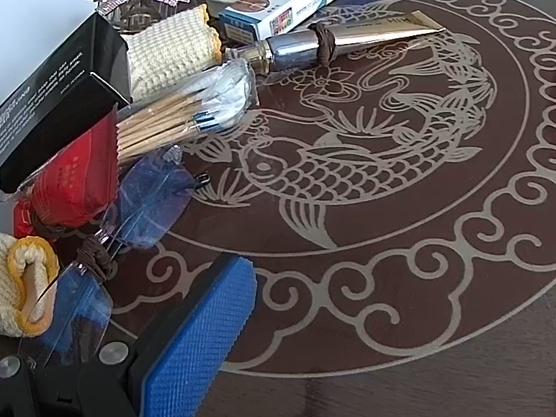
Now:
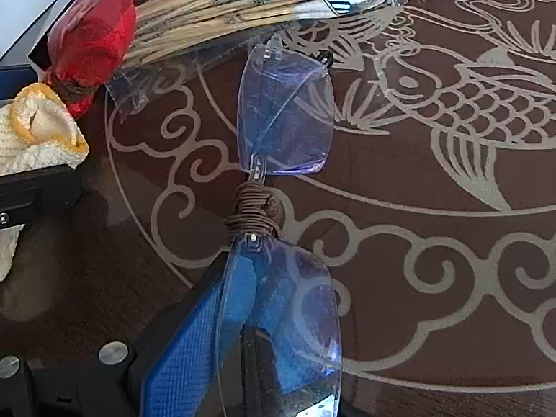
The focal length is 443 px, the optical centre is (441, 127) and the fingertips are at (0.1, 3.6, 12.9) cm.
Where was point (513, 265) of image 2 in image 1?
[340, 285]
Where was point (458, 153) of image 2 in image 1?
[298, 212]
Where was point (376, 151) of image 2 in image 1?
[241, 218]
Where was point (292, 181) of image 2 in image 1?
[184, 246]
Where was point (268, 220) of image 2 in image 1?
[169, 275]
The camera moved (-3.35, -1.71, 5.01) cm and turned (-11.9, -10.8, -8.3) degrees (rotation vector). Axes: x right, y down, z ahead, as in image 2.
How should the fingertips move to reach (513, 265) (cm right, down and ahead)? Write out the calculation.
Match in image 1: (340, 285)
Lens distortion: too large to triangulate
Estimated depth ≈ 11.9 cm
Right of the camera ≈ 2.0 cm
Down from the camera ≈ 3.9 cm
From the fingertips = (right, down, depth) − fingertips = (2.0, 3.9, 11.9) − (0.1, 3.6, 12.9) = (1.9, 0.3, -1.0) cm
Would closing now pinch that exact spot? yes
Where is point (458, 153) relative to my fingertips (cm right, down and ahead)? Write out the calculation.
Match in image 1: (298, 212)
Lens distortion: too large to triangulate
Estimated depth ≈ 14.2 cm
Right of the camera = (x − centre x) × depth / focal length = (458 − 441) × 14.2 / 443 = 0.5 cm
Down from the camera = (y − centre y) × depth / focal length = (153 − 127) × 14.2 / 443 = 0.8 cm
From the fingertips = (right, down, depth) − fingertips = (0.5, 0.8, 14.2) − (0.1, 3.6, 12.9) = (0.4, -2.8, 1.3) cm
Would closing now pinch that exact spot? no
